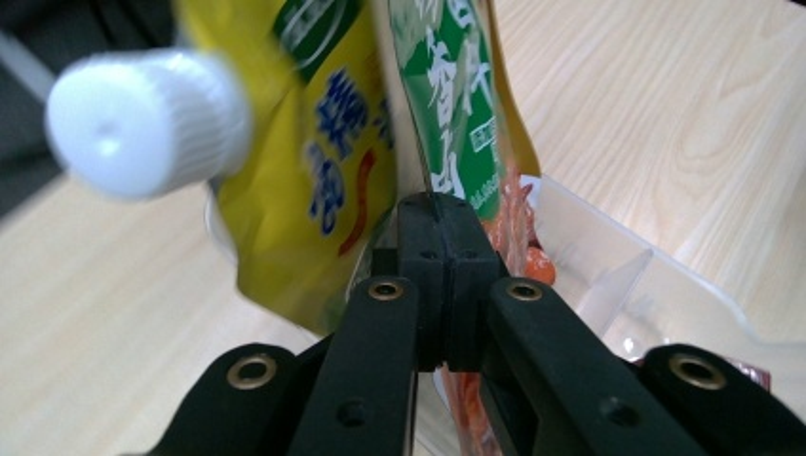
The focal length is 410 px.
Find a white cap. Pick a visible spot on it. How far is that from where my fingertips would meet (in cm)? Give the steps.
Where the fingertips would meet: at (437, 255), depth ≈ 11.4 cm
White cap: at (149, 116), depth ≈ 5.4 cm
Forward = object depth − fingertip depth = 5.4 − 11.4 = -6.0 cm
Right of the fingertips ≈ -4.3 cm
Down from the fingertips ≈ -2.2 cm
Straight-line distance = √(forward² + right² + down²) = √((-6.0)² + (-4.3)² + (-2.2)²) = 7.7 cm
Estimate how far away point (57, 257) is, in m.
0.264
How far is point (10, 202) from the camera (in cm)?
100.1
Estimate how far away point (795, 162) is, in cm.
29.3
